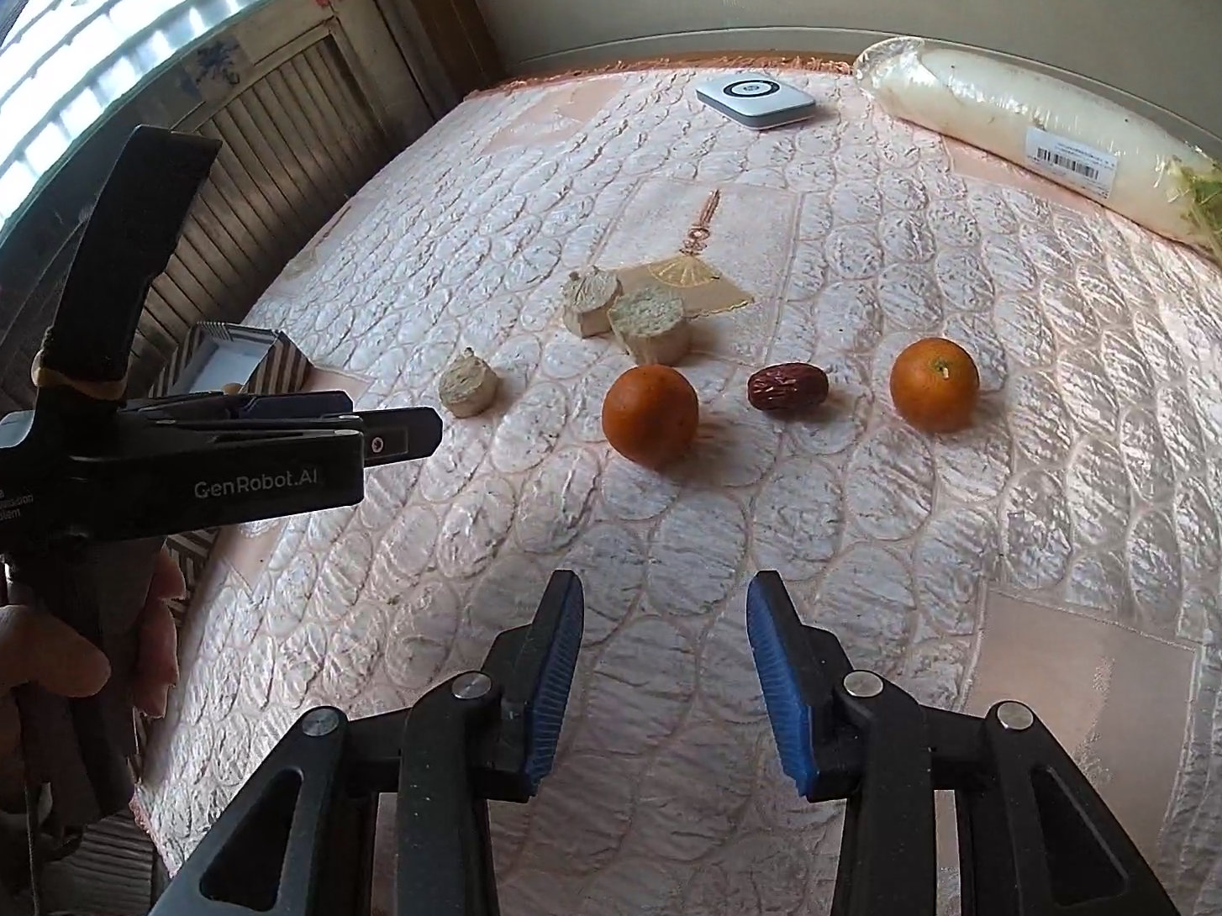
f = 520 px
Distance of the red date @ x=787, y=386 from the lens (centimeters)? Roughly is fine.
roughly 17 centimeters
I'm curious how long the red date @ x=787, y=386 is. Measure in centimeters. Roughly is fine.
roughly 3 centimeters
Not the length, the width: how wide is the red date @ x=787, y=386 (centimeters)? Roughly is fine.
roughly 2 centimeters
